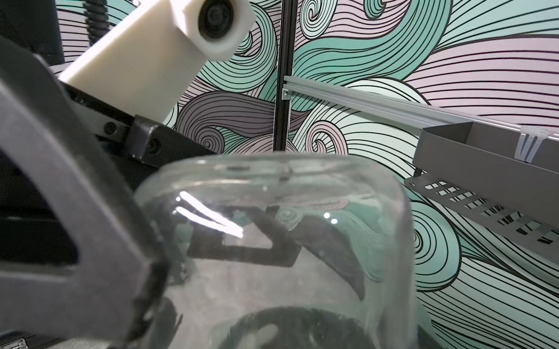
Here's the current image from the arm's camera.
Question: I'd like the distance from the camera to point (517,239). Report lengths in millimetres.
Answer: Looks like 217 millimetres.

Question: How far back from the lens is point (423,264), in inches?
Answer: Around 17.9 inches.

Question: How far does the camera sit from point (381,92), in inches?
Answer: Maybe 18.9 inches.

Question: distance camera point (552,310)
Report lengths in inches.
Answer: Its depth is about 12.7 inches.

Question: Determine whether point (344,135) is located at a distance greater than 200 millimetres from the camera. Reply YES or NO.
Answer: YES

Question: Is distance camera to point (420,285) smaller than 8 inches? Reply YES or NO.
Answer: NO

